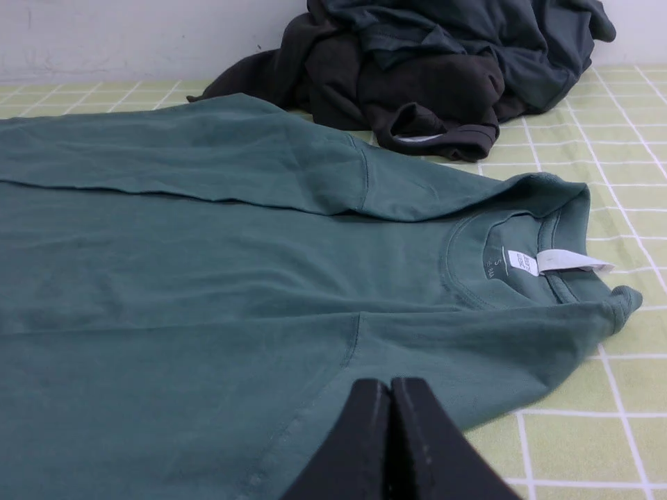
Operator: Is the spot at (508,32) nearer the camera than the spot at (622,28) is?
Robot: Yes
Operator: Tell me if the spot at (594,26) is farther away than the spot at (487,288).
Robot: Yes
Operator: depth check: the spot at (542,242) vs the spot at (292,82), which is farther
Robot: The spot at (292,82), by depth.
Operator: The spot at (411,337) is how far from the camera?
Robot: About 33.0 cm.
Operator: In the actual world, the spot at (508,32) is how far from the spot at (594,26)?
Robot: They're about 10.2 cm apart.
